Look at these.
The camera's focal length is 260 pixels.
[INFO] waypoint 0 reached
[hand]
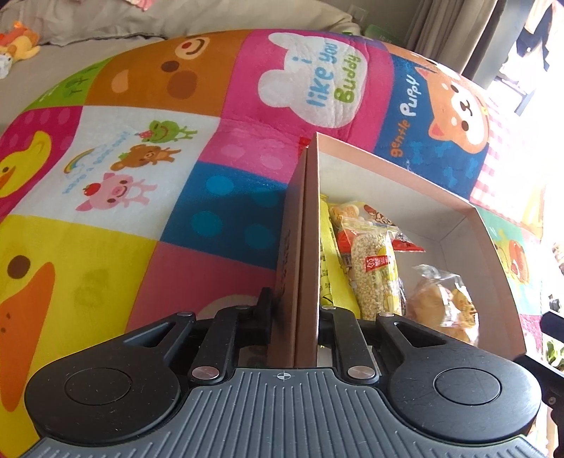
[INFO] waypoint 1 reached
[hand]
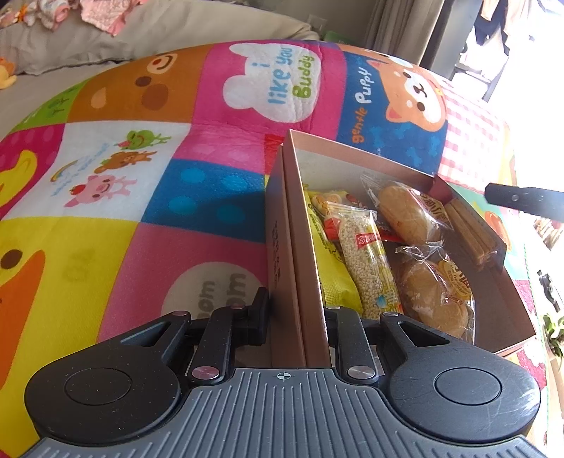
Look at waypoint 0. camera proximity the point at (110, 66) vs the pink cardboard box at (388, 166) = The pink cardboard box at (388, 166)
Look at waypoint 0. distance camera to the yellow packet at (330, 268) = 6.3 inches
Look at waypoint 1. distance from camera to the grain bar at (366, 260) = 6.5 inches
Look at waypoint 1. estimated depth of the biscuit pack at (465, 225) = 8.1 inches
